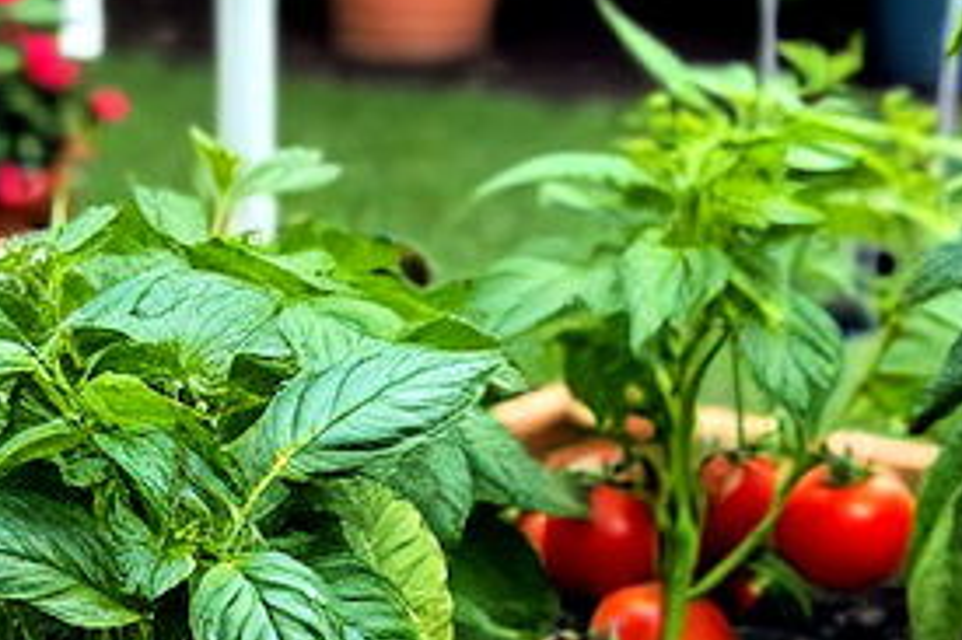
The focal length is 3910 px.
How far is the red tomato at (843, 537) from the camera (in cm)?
270.5
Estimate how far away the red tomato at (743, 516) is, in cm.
268.0
